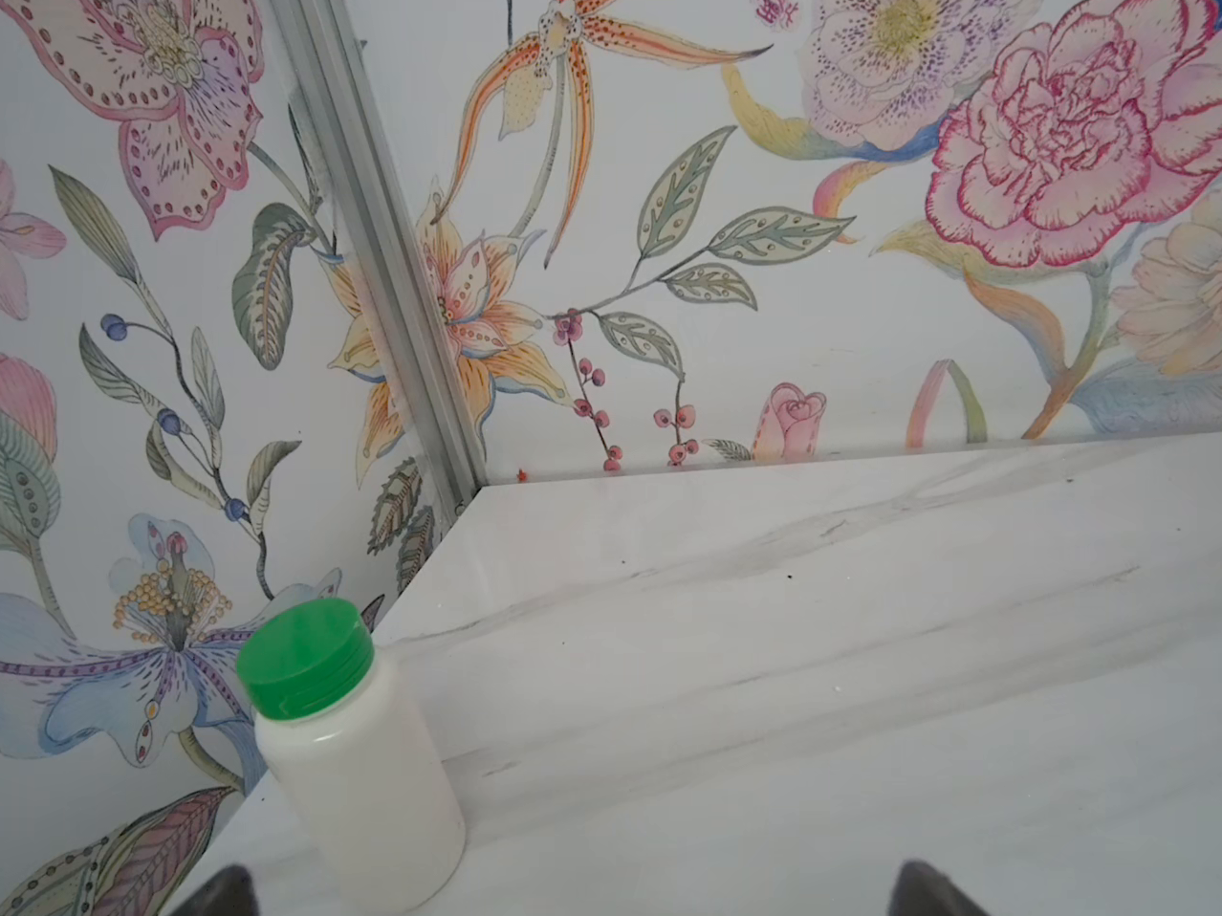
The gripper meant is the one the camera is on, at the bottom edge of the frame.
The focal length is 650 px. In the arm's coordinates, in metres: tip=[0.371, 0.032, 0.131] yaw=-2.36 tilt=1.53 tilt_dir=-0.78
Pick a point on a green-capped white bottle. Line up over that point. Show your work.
Green-capped white bottle: at (352, 774)
Where the gripper would land: below the image
Offset right in the image ≈ -0.084 m
Offset up in the image ≈ 0.089 m
Image right, in the arm's axes = (cos(yaw), sin(yaw)) = (cos(-2.36), sin(-2.36)) = (-0.710, -0.704)
Image up, in the arm's axes = (-sin(yaw), cos(yaw)) = (0.704, -0.710)
Move = offset right × image right + offset up × image up = -0.084 × (-0.710, -0.704) + 0.089 × (0.704, -0.710) = (0.122, -0.004) m
Target = tip + move = (0.371, 0.032) + (0.122, -0.004) = (0.493, 0.028) m
Length of the move = √(0.122² + (-0.004)²) = 0.122 m
Lined up already (within 0.02 m)? 0.122 ≥ 0.02, so no
